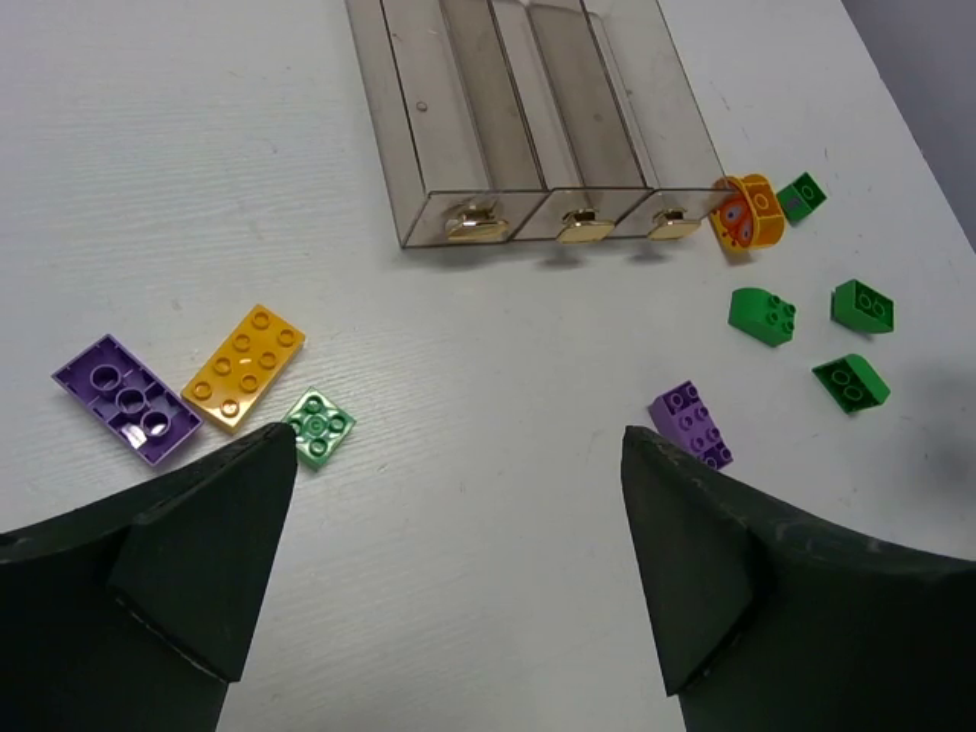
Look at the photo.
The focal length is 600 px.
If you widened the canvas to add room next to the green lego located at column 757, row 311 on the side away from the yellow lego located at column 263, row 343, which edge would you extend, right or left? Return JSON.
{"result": "right"}

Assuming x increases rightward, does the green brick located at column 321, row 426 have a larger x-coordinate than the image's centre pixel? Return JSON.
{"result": "no"}

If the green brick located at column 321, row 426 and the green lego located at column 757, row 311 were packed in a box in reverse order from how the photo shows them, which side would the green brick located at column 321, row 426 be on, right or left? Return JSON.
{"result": "right"}

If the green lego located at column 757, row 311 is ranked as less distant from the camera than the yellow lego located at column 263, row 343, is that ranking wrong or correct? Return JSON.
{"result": "wrong"}

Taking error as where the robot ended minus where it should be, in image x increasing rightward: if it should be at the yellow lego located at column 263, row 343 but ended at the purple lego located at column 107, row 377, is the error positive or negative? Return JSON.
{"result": "negative"}

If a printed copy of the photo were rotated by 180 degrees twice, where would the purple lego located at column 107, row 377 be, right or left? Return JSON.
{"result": "left"}

